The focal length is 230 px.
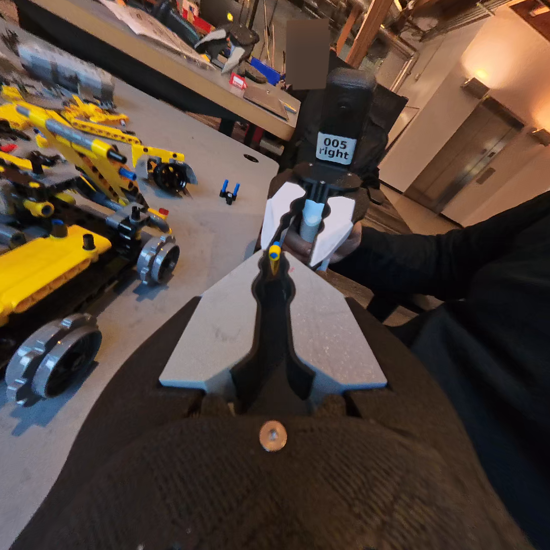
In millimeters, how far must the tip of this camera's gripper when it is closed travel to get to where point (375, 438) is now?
116

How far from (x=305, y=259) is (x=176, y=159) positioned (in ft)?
0.647

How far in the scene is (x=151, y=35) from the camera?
475mm

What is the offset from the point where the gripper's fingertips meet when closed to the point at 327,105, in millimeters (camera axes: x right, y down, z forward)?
(48, -140, 58)

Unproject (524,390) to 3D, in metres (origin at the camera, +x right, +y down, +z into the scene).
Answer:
(0.177, 0.082, 0.163)

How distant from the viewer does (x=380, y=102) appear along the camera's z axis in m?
1.118

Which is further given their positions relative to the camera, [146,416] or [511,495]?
[511,495]

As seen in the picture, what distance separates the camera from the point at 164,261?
165 mm

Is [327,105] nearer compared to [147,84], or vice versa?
[327,105]

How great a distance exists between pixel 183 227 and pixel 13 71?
1.188 feet

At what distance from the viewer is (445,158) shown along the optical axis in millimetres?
4988

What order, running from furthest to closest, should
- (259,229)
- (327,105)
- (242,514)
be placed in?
(259,229)
(327,105)
(242,514)

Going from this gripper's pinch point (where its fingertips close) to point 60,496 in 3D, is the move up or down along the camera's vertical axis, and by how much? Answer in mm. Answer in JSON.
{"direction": "down", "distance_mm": 58}

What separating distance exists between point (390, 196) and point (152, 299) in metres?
5.670

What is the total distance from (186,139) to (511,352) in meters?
0.520

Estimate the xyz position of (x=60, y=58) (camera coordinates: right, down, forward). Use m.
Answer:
(-0.306, -0.310, 0.330)

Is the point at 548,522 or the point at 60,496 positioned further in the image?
the point at 548,522

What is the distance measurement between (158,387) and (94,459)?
1.8 cm

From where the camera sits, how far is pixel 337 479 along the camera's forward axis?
4.4 centimetres

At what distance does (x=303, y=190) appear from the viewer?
8.95 inches

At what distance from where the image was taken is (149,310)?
159 mm

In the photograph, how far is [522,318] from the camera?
18.9 centimetres

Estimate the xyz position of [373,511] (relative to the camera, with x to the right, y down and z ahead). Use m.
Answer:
(0.017, 0.041, 0.040)

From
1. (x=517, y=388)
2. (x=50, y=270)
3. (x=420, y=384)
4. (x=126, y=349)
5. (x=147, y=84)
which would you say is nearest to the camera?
(x=420, y=384)

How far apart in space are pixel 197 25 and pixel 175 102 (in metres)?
4.847

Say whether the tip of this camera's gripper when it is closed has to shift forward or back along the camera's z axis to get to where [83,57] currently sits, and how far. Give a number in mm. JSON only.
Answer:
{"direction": "forward", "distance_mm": 368}

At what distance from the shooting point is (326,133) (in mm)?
233
